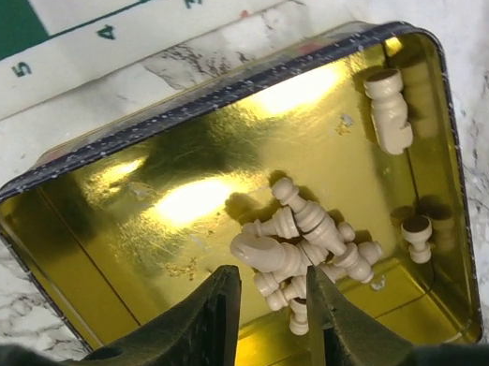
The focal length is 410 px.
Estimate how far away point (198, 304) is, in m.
0.10
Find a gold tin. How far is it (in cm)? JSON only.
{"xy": [116, 219], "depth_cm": 19.5}
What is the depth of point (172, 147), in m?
0.19
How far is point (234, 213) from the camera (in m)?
0.21
